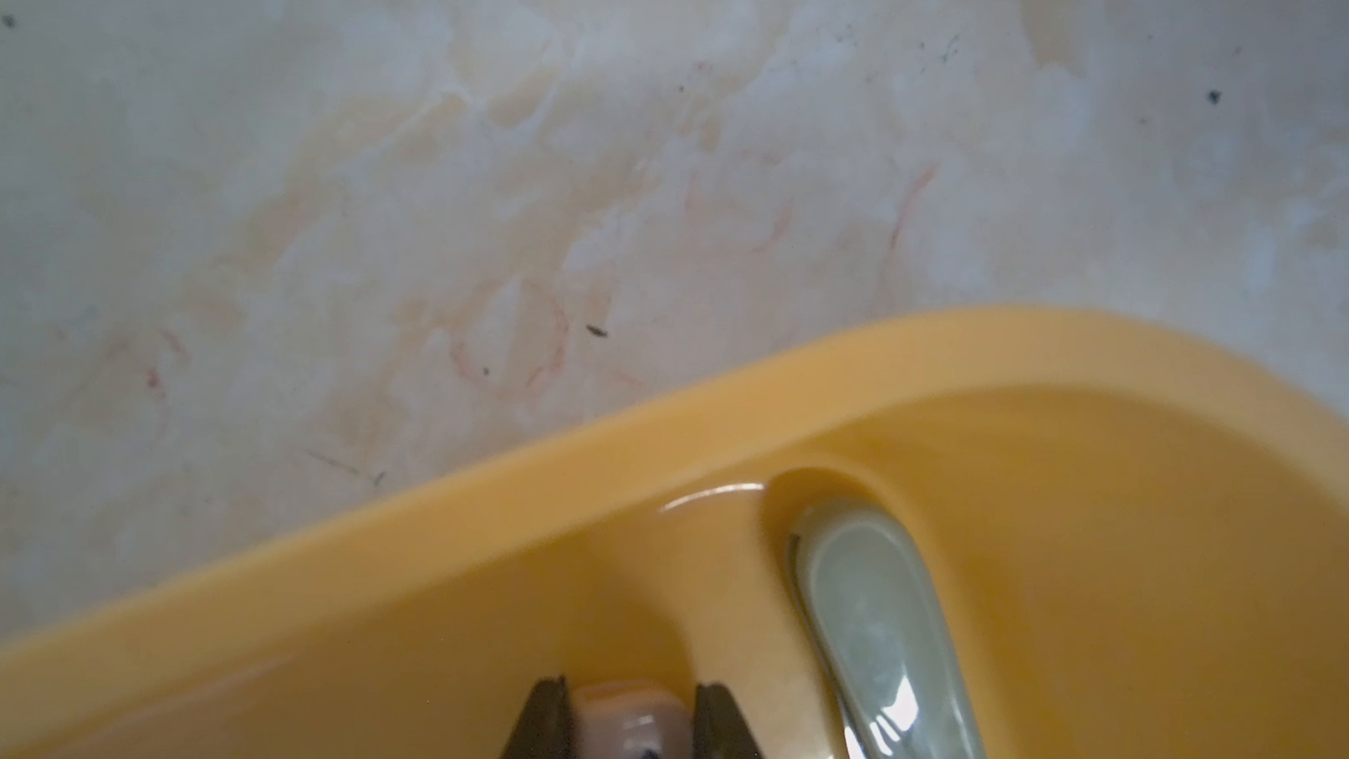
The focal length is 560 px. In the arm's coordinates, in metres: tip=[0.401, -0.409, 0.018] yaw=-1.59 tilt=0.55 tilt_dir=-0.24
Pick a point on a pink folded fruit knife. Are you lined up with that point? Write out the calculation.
Pink folded fruit knife: at (631, 732)
Where the gripper would land: (605, 683)
Offset right in the image ≈ 0.001 m
Offset up in the image ≈ 0.002 m
Image right, in the arm's axes = (cos(yaw), sin(yaw)) = (cos(-1.59), sin(-1.59)) = (-0.019, -1.000)
Image up, in the arm's axes = (-sin(yaw), cos(yaw)) = (1.000, -0.019)
Move = offset right × image right + offset up × image up = 0.001 × (-0.019, -1.000) + 0.002 × (1.000, -0.019) = (0.002, -0.001) m
Goal = tip + move = (0.401, -0.409) + (0.002, -0.001) = (0.403, -0.410) m
Distance to move = √(0.002² + (-0.001)²) = 0.002 m
Lined up (within 0.02 m)? 0.002 < 0.02, so yes
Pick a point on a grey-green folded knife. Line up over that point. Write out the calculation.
Grey-green folded knife: at (886, 665)
Where the gripper would land: (605, 683)
Offset right in the image ≈ 0.040 m
Offset up in the image ≈ 0.008 m
Image right, in the arm's axes = (cos(yaw), sin(yaw)) = (cos(-1.59), sin(-1.59)) = (-0.019, -1.000)
Image up, in the arm's axes = (-sin(yaw), cos(yaw)) = (1.000, -0.019)
Move = offset right × image right + offset up × image up = 0.040 × (-0.019, -1.000) + 0.008 × (1.000, -0.019) = (0.007, -0.040) m
Goal = tip + move = (0.401, -0.409) + (0.007, -0.040) = (0.408, -0.449) m
Distance to move = √(0.007² + (-0.040)²) = 0.041 m
Lined up before moving (within 0.02 m)? 0.041 ≥ 0.02, so no
